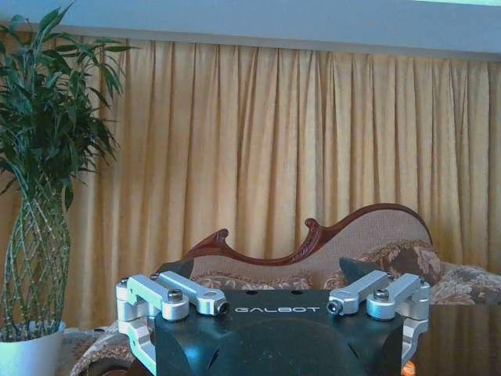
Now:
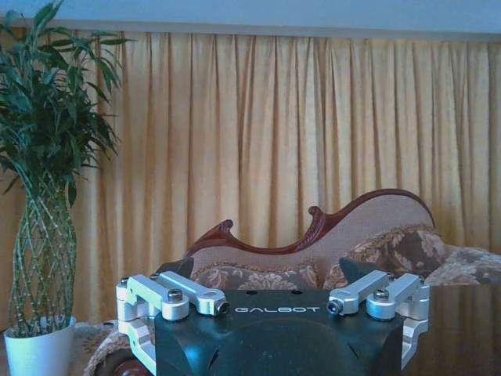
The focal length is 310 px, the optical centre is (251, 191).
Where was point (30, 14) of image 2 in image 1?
[36, 19]
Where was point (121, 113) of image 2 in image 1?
[122, 119]
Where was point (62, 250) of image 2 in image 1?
[55, 253]
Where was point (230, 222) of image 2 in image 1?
[226, 231]
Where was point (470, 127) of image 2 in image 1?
[470, 144]
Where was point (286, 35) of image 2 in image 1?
[289, 48]
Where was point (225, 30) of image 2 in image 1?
[229, 41]
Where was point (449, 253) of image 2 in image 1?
[445, 270]
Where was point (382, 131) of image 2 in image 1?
[381, 146]
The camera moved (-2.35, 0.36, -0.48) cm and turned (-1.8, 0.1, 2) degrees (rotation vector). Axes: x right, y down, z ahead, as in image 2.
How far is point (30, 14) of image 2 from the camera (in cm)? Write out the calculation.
Match in image 1: (36, 19)
Lens distortion: small
Without the rotation = (36, 19) rotated by (1.8, -0.1, -2) degrees = (25, 14)
Disparity in x = 25 - 30 = -5 px, too small to triangulate
Depth ≈ 207.2 cm
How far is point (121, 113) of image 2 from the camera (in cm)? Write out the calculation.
Match in image 1: (122, 119)
Lens distortion: small
Without the rotation = (122, 119) rotated by (1.8, -0.1, -2) degrees = (118, 113)
Disparity in x = 118 - 121 = -3 px, too small to triangulate
Depth ≈ 241.4 cm
